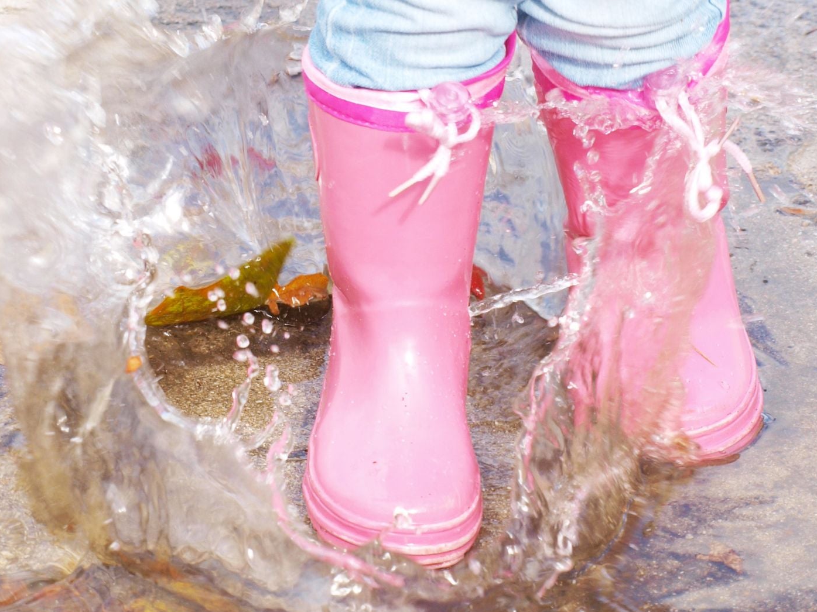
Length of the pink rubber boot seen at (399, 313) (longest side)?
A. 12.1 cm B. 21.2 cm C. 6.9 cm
B.
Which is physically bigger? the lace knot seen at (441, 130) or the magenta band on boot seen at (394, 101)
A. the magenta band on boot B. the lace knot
A.
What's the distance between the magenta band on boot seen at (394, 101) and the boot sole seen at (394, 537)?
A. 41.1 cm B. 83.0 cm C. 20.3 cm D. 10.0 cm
C.
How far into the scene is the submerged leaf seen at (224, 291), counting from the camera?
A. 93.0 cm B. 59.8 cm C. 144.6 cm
A.
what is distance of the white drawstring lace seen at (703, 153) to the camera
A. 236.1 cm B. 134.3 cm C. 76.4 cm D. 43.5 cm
C.
